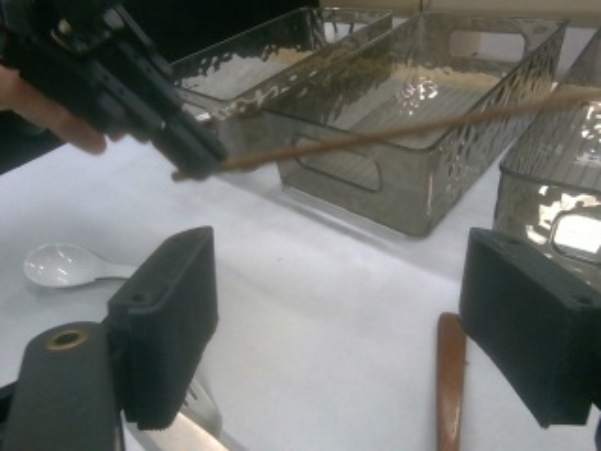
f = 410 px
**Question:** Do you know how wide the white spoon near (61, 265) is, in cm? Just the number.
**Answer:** 3.0

